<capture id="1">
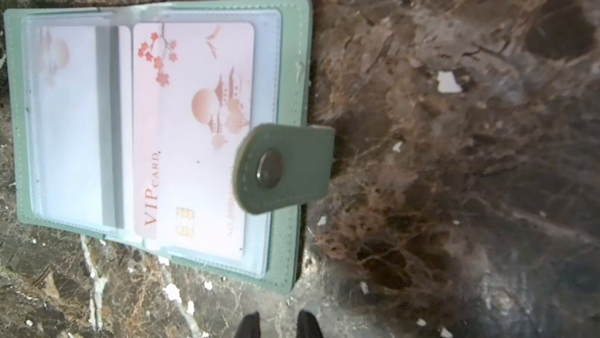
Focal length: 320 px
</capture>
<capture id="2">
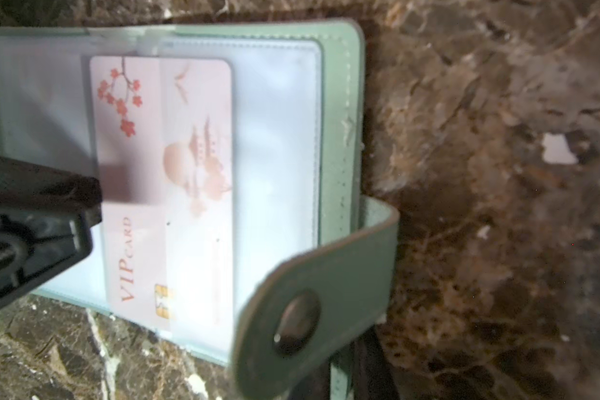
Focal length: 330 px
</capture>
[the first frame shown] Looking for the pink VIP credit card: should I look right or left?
left

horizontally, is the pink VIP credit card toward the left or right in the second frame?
left

